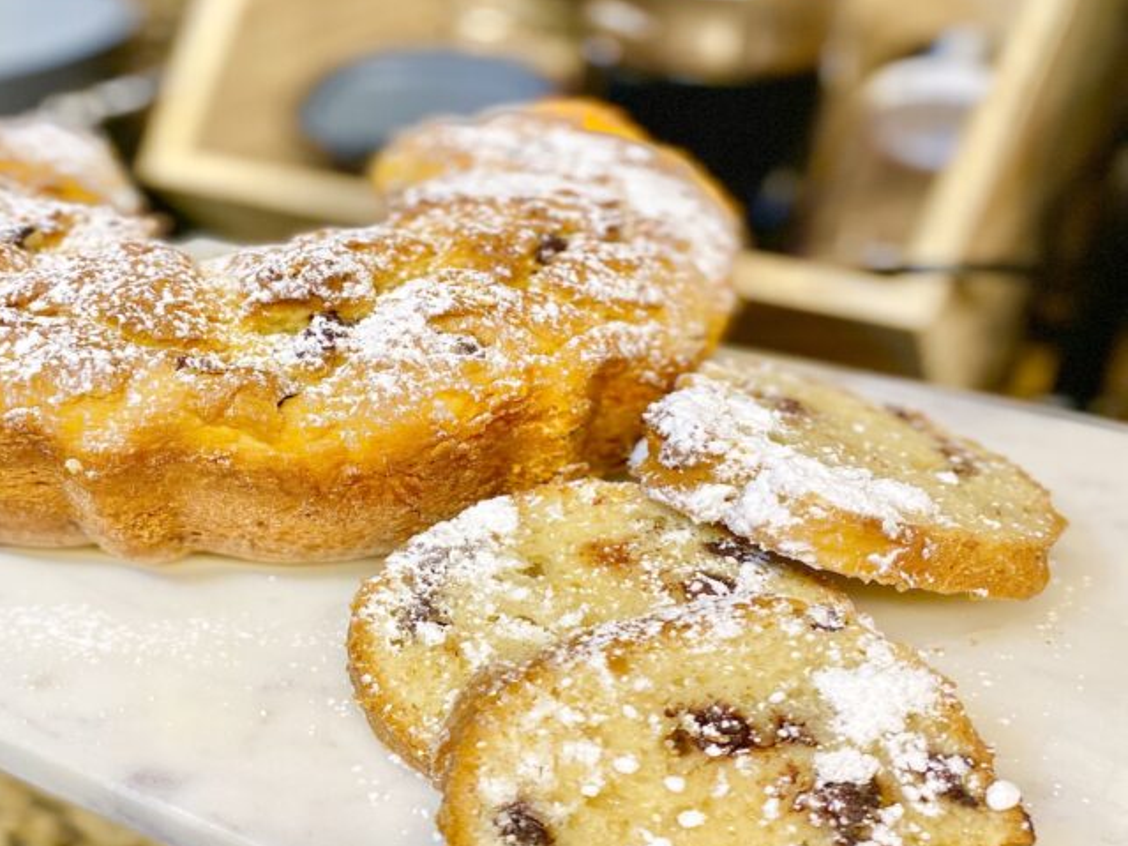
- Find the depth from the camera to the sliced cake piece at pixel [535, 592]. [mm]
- 343 mm
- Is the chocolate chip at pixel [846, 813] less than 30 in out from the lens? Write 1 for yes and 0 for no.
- 1
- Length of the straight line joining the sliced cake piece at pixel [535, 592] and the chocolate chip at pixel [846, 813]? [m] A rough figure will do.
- 0.07 m
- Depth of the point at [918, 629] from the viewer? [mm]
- 349 mm
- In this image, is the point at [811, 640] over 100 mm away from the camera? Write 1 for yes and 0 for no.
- 1
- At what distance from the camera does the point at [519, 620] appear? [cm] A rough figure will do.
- 34 cm
